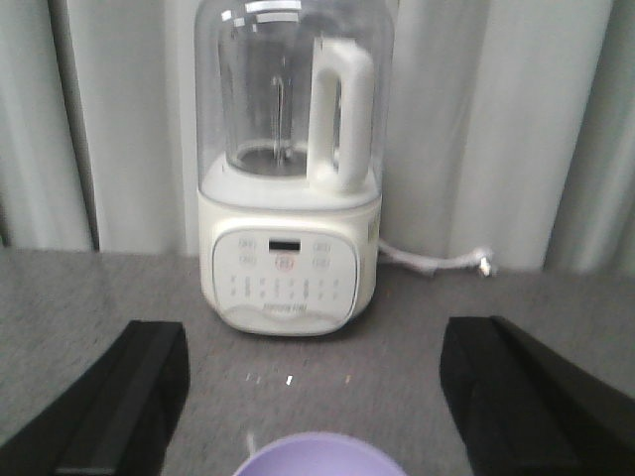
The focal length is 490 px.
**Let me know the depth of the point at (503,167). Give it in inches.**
26 inches

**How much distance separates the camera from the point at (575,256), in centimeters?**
71 centimeters

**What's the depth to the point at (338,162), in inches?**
19 inches

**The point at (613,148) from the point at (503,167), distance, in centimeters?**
14 centimeters

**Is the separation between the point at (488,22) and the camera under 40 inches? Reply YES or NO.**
YES

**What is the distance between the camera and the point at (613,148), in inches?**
25 inches

